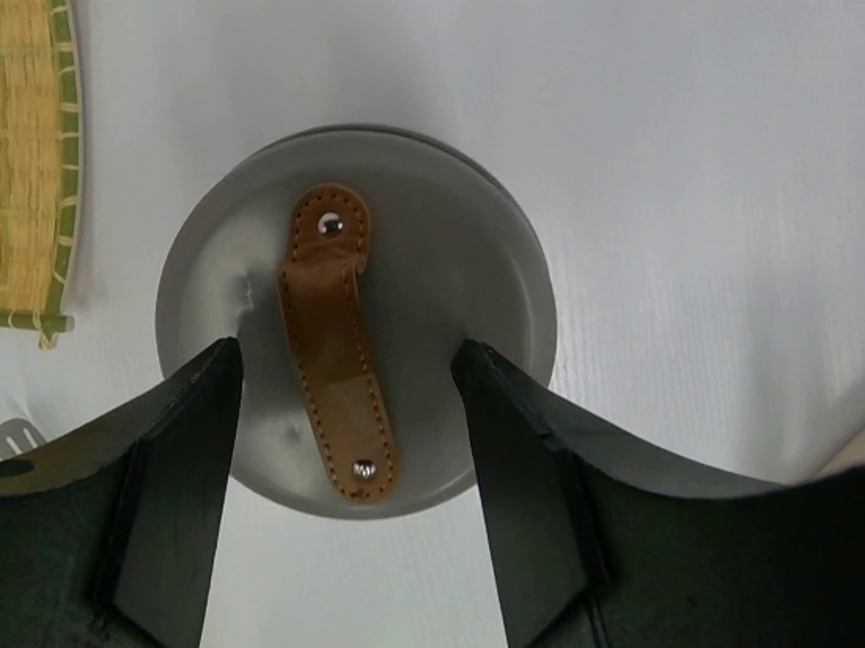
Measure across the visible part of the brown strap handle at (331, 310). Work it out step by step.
Physical size ≈ 8.0 cm
Edge pixels: (316, 186), (354, 499)
Size in the image = √((354 − 316)² + (499 − 186)²) = 315 px
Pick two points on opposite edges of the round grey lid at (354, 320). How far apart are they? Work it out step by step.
Physical size ≈ 8.2 cm
Edge pixels: (198, 206), (460, 397)
Size in the image = √((460 − 198)² + (397 − 206)²) = 324 px
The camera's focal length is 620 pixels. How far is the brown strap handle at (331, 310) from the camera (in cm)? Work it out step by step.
Distance from the camera = focal length × physical size / size in the image = 620 × 8.0 / 315 = 15.7 cm
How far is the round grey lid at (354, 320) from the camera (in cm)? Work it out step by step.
Distance from the camera = focal length × physical size / size in the image = 620 × 8.2 / 324 = 15.7 cm
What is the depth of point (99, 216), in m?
0.330
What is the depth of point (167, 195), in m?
0.325
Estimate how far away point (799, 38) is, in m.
0.284
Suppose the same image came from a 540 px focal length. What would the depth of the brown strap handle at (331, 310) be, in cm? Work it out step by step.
Distance from the camera = focal length × physical size / size in the image = 540 × 8.0 / 315 = 13.7 cm
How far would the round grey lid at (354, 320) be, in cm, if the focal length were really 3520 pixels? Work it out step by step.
Distance from the camera = focal length × physical size / size in the image = 3520 × 8.2 / 324 = 89.1 cm
